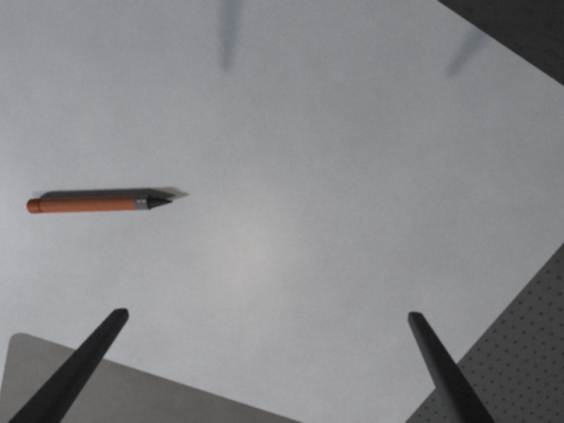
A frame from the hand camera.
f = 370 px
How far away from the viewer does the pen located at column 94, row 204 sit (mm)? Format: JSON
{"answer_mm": 255}
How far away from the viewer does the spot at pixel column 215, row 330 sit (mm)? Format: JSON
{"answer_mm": 297}
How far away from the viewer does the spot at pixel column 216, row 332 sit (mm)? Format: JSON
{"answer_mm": 298}
